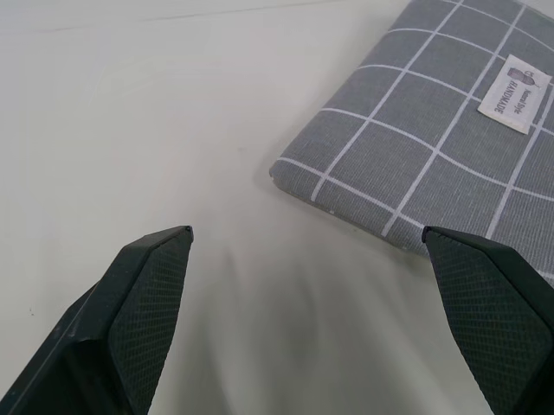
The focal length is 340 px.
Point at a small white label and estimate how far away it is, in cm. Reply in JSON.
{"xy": [512, 101], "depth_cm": 17.4}
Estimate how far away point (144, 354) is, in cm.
6.9
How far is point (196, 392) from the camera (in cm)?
11.2
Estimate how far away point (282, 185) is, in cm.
15.4
